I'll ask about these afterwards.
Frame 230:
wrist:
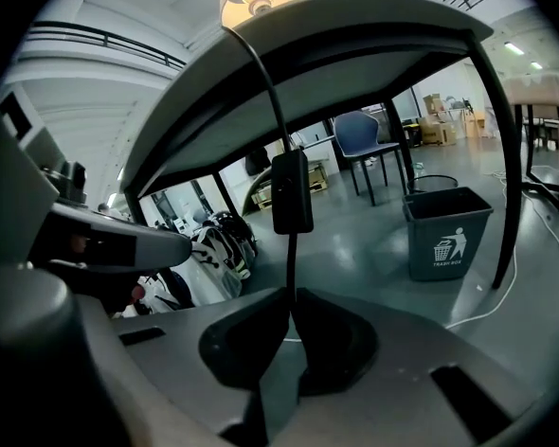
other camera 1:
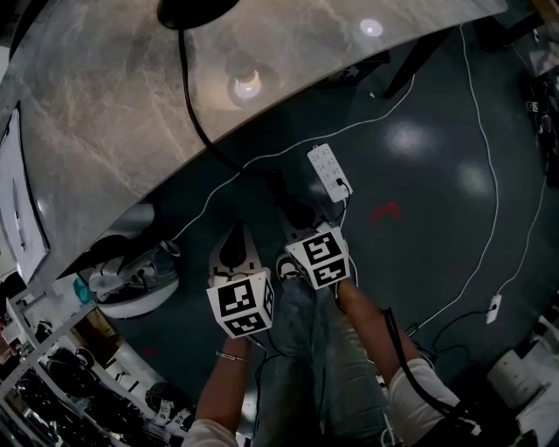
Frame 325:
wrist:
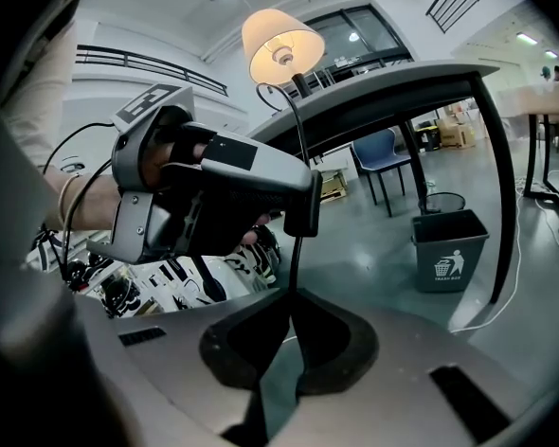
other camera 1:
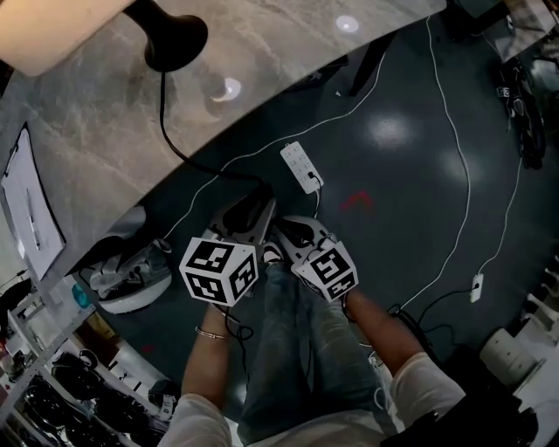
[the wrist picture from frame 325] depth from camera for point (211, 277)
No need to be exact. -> 0.6 meters
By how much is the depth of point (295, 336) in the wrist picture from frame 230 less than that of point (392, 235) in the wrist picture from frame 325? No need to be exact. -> 0.3 meters
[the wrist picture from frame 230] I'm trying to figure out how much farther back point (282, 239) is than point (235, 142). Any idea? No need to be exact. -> 0.6 meters
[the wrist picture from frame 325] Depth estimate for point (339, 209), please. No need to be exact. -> 1.6 meters
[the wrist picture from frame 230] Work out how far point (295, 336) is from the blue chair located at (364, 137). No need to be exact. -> 1.6 meters
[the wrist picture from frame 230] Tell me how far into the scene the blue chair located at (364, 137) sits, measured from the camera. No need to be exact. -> 1.1 meters
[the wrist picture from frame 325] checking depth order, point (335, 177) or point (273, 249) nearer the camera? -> Point (273, 249)
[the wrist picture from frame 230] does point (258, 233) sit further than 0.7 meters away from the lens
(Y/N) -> Y
